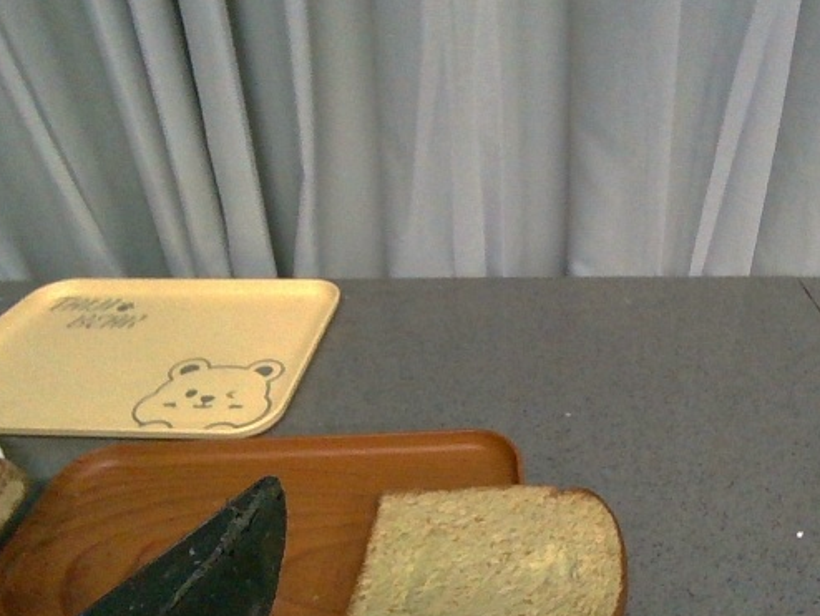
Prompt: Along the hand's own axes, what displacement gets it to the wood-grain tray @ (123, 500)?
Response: left 10.2 inches, down 9.1 inches, forward 9.7 inches

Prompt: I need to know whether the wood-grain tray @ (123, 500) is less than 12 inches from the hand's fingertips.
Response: no

